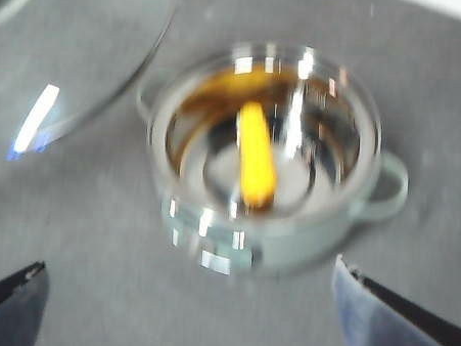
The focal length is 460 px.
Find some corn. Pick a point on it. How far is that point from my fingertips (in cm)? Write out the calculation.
Where the fingertips would meet: pixel (198, 273), depth ≈ 13.4 cm
Corn: pixel (256, 154), depth ≈ 53.8 cm
Ahead = object depth − fingertip depth = 53.8 − 13.4 = 40.4 cm
Right of the fingertips ≈ 6.6 cm
Down from the fingertips ≈ -6.2 cm
Distance = √(ahead² + right² + down²) = √(40.4² + 6.6² + (-6.2)²) = 41.4 cm
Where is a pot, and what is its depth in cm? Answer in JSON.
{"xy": [272, 187], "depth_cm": 52.7}
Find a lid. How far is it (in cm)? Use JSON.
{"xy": [28, 52], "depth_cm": 75.9}
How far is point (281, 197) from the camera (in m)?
0.562
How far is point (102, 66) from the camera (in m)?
0.729
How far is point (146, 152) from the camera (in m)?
0.638
